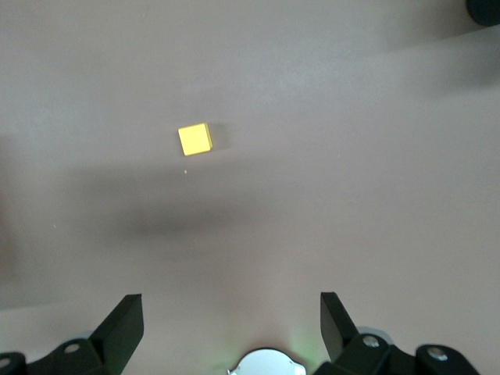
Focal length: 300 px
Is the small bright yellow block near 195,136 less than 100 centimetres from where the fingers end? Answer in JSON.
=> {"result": true}
